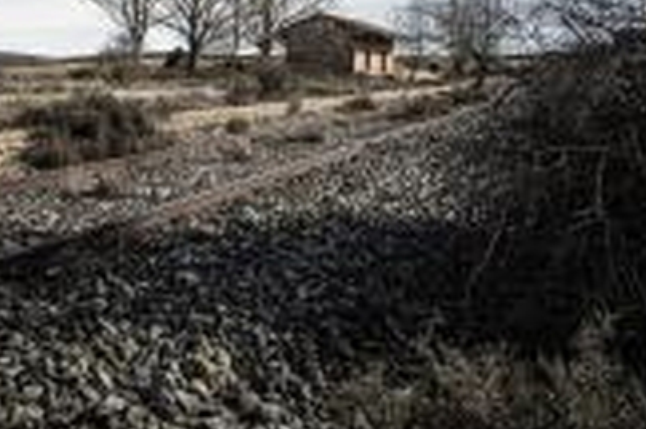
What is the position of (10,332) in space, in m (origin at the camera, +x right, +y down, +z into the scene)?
(-1.82, 0.70, 5.04)

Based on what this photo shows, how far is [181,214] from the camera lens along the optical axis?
8.46m

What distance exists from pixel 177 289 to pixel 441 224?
3.30 metres

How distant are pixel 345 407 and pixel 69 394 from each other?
1346 millimetres

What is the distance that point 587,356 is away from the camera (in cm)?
437

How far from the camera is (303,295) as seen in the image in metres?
6.23

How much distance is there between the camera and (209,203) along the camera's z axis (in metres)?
9.00

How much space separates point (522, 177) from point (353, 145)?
883 cm

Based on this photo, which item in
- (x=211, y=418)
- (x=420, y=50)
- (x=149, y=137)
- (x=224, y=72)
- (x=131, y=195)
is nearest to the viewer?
(x=211, y=418)

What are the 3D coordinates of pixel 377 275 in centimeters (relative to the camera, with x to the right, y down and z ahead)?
(38, 44, 687)

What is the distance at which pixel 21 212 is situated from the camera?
28.3 feet

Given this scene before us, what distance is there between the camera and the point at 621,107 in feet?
19.7

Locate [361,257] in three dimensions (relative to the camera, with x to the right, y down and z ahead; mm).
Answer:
(284, 333, 7403)

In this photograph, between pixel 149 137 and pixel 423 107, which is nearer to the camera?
pixel 149 137

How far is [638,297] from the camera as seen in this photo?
18.6 ft

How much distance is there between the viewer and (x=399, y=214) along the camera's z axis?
9242 mm

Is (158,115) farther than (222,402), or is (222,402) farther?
(158,115)

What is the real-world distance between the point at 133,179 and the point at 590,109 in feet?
21.7

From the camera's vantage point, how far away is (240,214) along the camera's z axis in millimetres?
8849

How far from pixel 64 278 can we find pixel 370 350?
228 cm

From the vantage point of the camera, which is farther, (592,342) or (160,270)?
(160,270)

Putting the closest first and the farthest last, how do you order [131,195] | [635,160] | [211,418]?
[211,418]
[635,160]
[131,195]

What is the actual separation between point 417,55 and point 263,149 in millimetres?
6503
